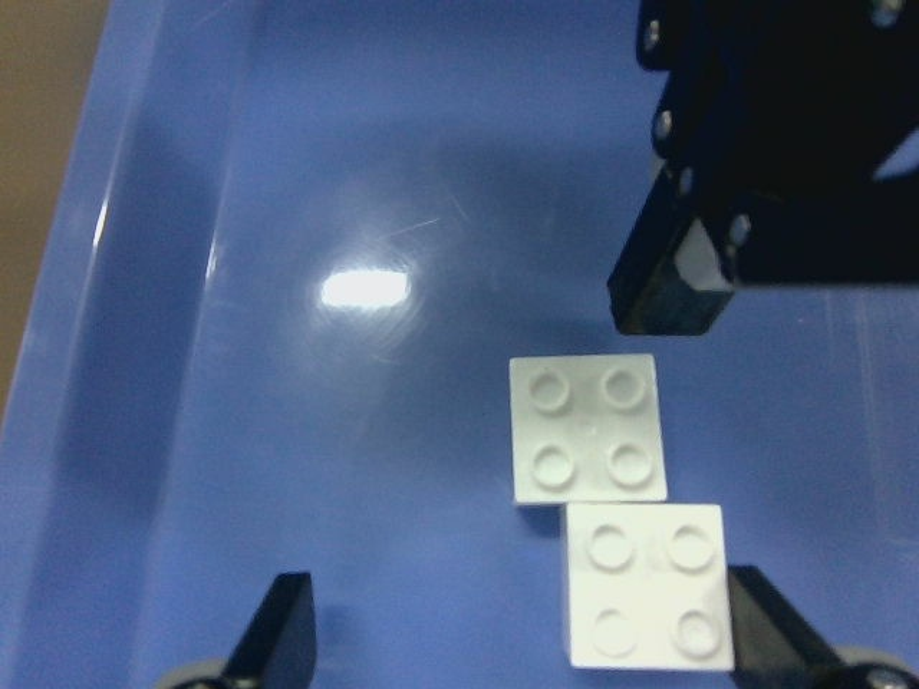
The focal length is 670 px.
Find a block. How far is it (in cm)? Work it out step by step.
Location: (585, 416)
Edge pixels: (512, 431), (659, 427)
Apparent span = √((659 − 512)² + (431 − 427)²) = 147 px
True span ≈ 3.1 cm
Distance from the camera = focal length × true span / apparent span = 670 × 3.1 / 147 = 14.1 cm
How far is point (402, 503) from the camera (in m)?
0.16
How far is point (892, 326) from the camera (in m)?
0.17
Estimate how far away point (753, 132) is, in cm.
8.5
